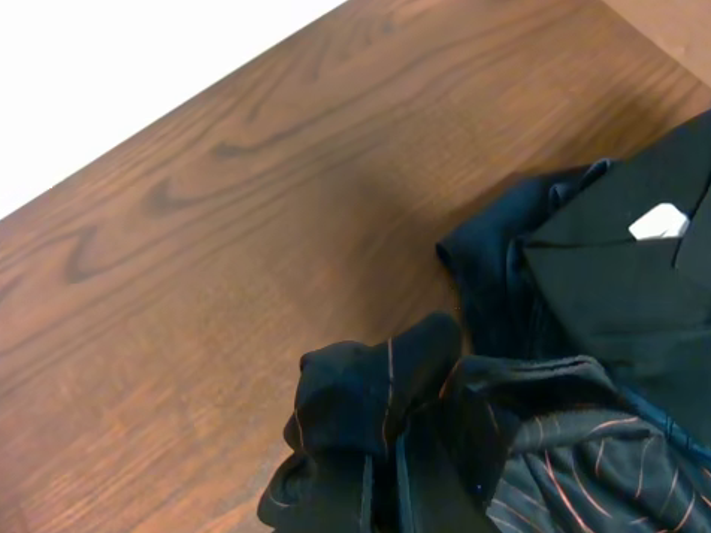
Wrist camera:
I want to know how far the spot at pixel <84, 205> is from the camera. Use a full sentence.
In this image, the depth of the spot at pixel <84, 205> is roughly 46.0 centimetres.
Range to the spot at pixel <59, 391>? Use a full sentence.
Seen from the camera, the spot at pixel <59, 391> lies at a depth of 40.8 centimetres.
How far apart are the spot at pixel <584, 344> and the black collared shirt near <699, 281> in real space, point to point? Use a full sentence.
The Euclidean distance from the spot at pixel <584, 344> to the black collared shirt near <699, 281> measures 7.9 centimetres.
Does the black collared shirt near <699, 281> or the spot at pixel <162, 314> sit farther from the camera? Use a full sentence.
For the black collared shirt near <699, 281> versus the spot at pixel <162, 314>, the deeper object is the spot at pixel <162, 314>.
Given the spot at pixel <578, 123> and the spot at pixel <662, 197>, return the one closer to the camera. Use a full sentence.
Between the spot at pixel <662, 197> and the spot at pixel <578, 123>, the nearer to the camera turns out to be the spot at pixel <662, 197>.
